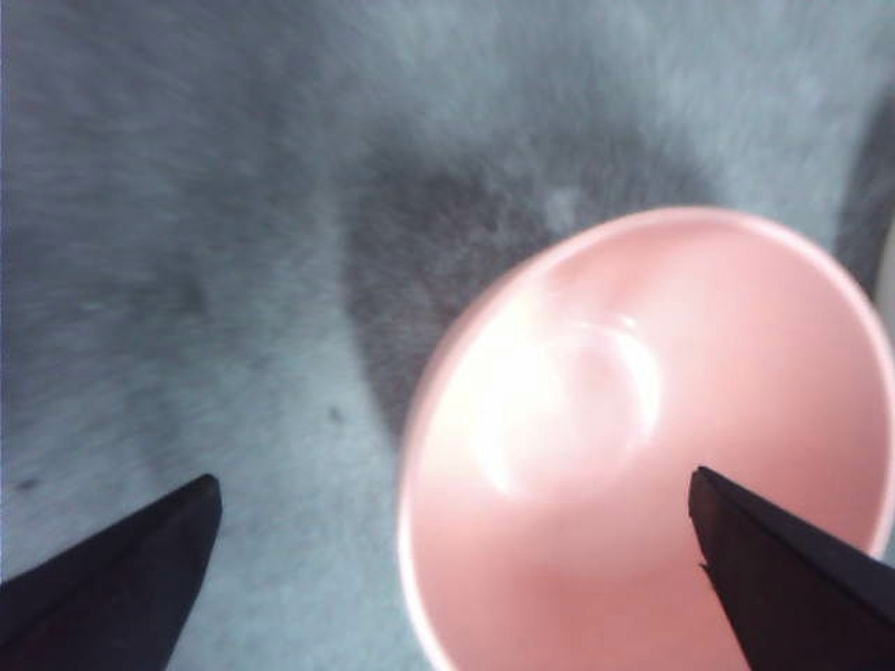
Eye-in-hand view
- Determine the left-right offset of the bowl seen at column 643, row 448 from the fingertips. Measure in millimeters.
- Right by 55 mm
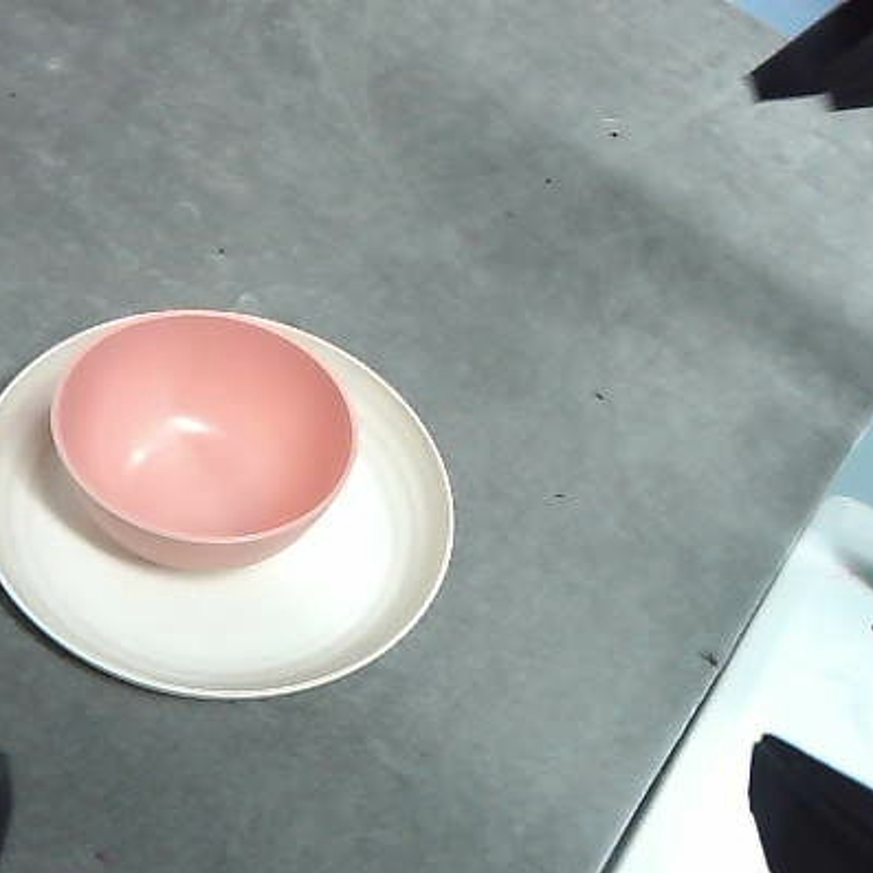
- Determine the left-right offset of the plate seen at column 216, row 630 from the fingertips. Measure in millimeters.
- Left by 69 mm
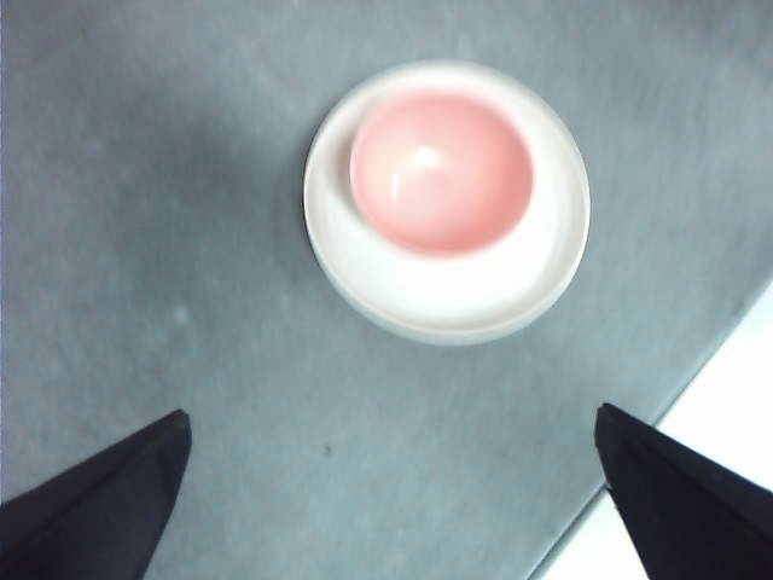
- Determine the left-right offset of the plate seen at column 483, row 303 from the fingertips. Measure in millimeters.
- Right by 61 mm
